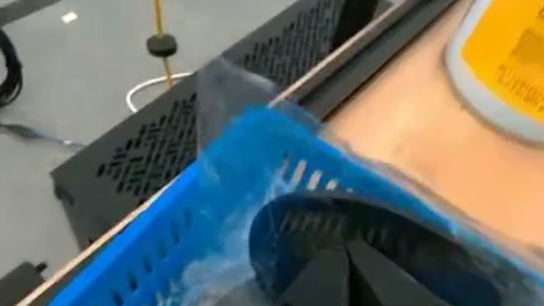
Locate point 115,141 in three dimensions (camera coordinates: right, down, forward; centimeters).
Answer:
(-18.5, -1.4, 58.7)

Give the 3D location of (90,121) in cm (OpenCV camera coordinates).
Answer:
(-45.7, -7.8, 125.0)

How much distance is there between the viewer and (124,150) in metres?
0.579

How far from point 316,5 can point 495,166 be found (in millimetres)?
629

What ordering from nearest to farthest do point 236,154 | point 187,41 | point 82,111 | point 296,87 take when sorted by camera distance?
point 236,154 < point 296,87 < point 82,111 < point 187,41

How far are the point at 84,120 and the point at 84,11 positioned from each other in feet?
1.361

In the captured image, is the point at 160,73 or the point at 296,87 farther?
the point at 160,73

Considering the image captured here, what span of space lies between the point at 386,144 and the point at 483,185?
0.054 m

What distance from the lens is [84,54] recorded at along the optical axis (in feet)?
4.521

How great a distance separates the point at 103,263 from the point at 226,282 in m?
0.042

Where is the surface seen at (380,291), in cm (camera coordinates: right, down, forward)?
(1.8, 2.3, 7.8)

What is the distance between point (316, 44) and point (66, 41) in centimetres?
91.7

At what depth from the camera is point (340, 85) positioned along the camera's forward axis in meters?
0.254

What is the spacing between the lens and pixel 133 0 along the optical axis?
1539 mm

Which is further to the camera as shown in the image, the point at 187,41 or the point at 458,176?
the point at 187,41

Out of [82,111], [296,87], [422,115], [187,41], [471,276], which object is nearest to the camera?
[471,276]

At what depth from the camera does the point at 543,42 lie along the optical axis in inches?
9.43

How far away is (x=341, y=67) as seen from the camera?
260 millimetres

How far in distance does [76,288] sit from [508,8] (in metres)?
0.241

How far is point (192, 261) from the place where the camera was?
0.161 metres

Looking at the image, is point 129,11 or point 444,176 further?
point 129,11

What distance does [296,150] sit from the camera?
6.55 inches

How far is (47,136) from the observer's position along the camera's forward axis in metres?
1.205
